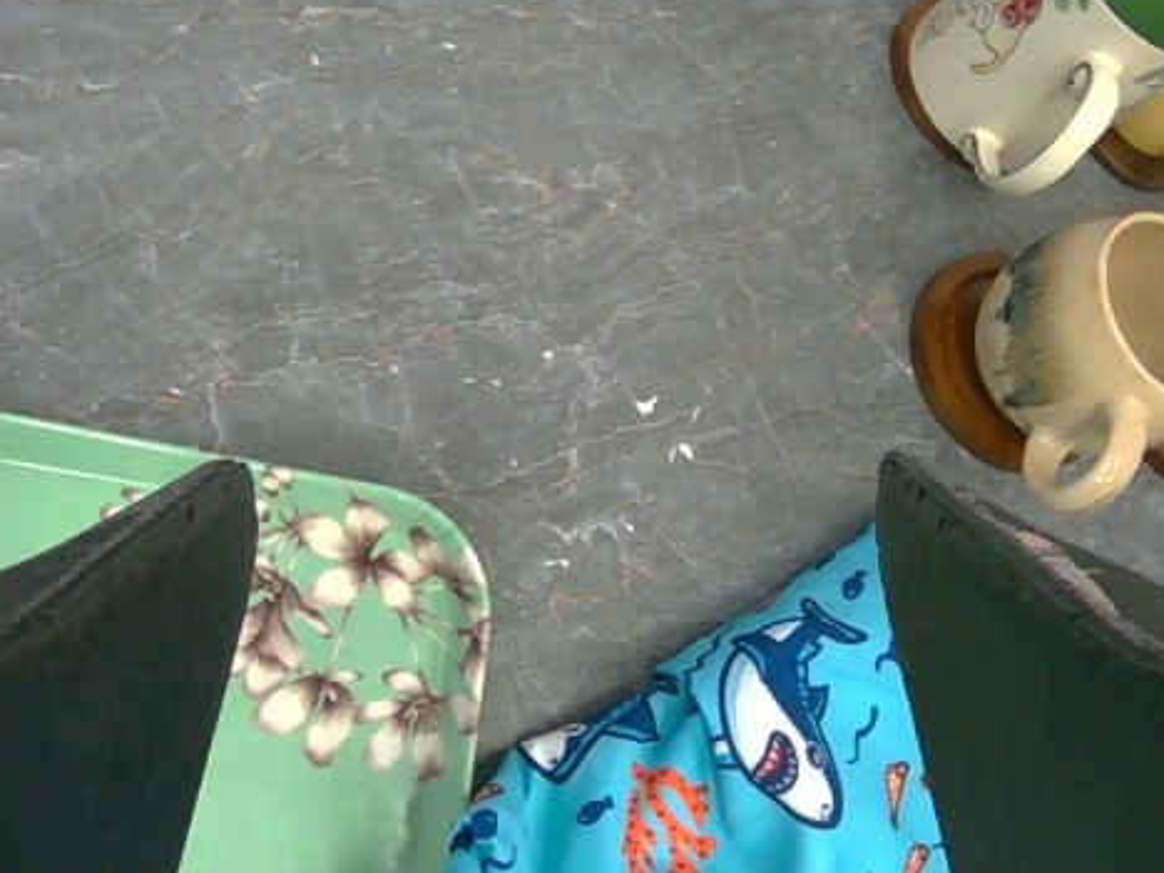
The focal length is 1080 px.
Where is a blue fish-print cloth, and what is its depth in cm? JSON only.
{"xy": [707, 817], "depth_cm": 37.4}
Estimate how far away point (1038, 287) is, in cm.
44.9
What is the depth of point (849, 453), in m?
0.47
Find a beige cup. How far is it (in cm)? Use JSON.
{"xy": [1160, 329], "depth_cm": 47.0}
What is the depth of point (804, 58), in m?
0.54
